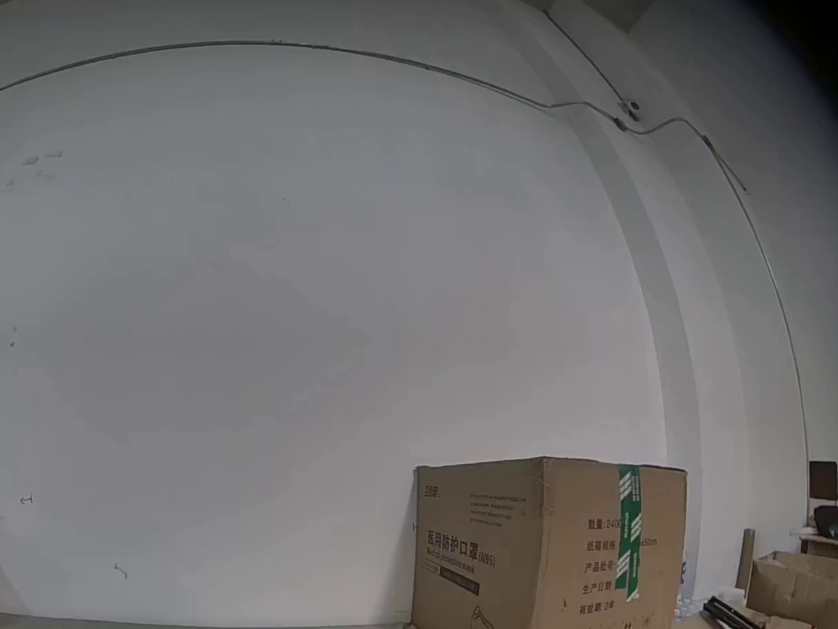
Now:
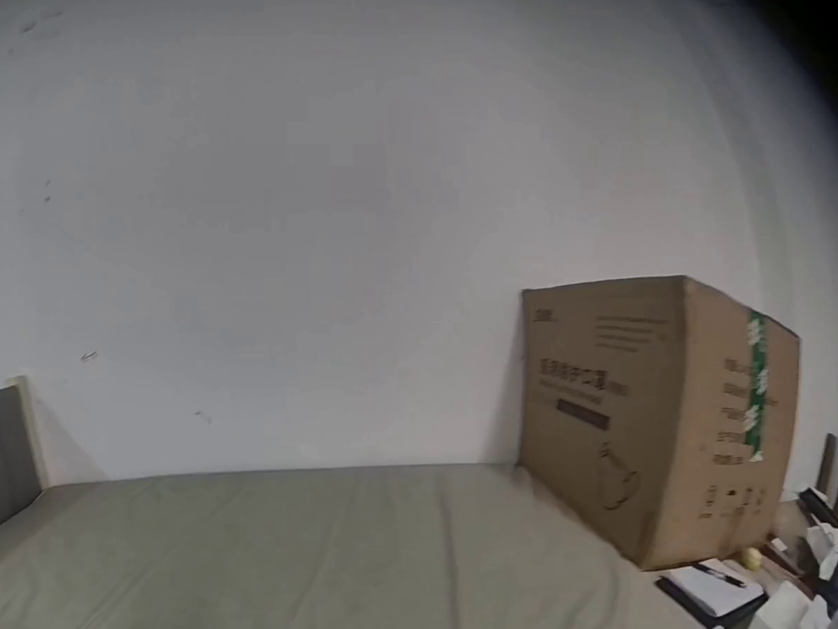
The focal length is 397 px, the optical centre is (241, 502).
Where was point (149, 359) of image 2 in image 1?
[79, 512]
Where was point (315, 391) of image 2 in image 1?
[222, 558]
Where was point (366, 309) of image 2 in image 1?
[273, 487]
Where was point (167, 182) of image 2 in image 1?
[116, 351]
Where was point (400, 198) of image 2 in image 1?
[313, 385]
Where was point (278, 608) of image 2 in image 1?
out of view
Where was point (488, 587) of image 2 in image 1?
out of view
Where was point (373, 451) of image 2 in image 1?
[273, 613]
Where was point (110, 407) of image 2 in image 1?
[39, 548]
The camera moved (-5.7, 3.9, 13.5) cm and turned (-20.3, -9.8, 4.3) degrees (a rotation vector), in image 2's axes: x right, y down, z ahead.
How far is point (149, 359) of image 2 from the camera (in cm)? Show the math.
Match in image 1: (79, 512)
Lens distortion: too large to triangulate
Depth by eye: about 107.9 cm
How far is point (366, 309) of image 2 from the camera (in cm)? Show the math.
Match in image 1: (273, 487)
Lens distortion: too large to triangulate
Depth by eye: about 93.0 cm
